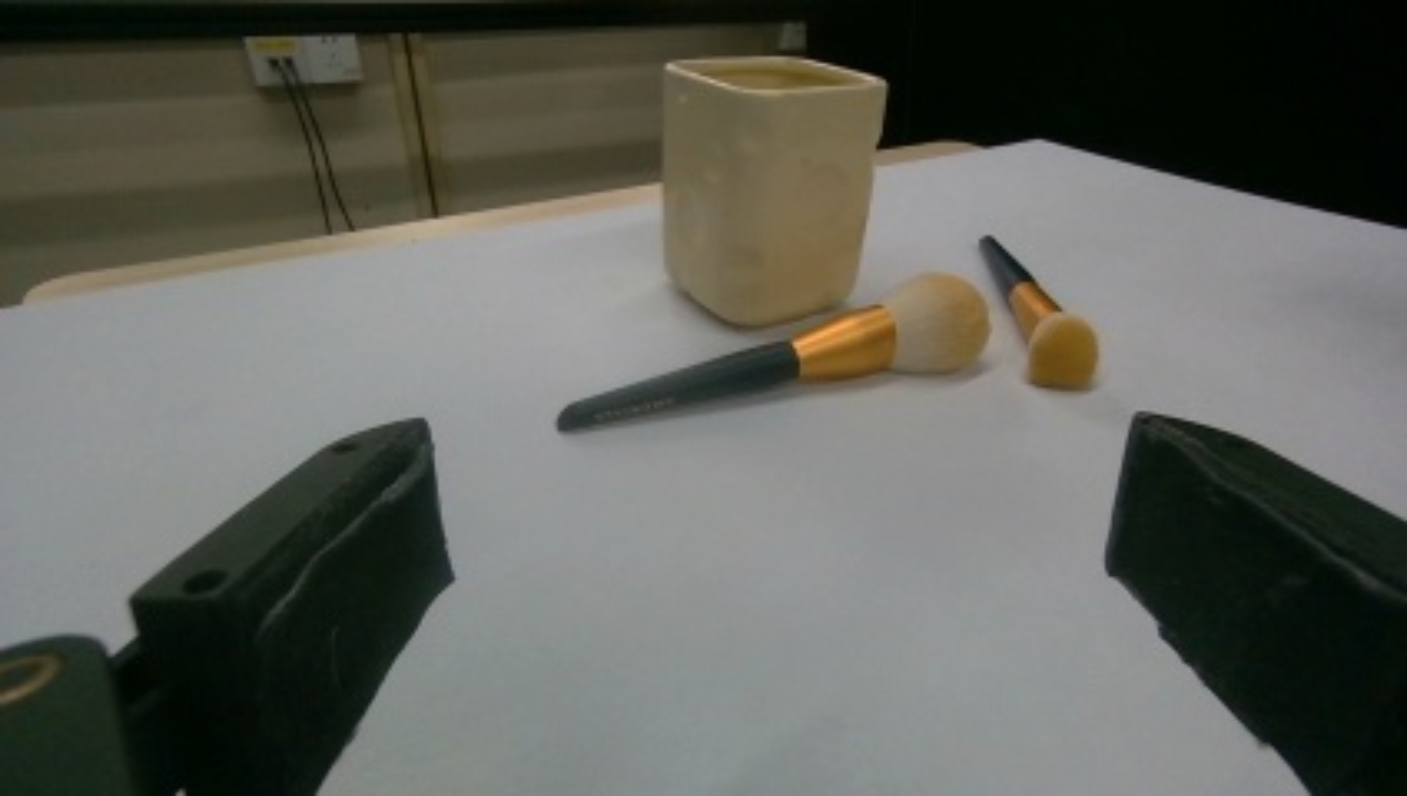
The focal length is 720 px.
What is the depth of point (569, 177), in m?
1.63
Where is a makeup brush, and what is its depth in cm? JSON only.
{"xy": [920, 333], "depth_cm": 30.3}
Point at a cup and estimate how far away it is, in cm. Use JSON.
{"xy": [774, 121], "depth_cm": 28.7}
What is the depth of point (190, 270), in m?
0.44
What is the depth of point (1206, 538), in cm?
7.6
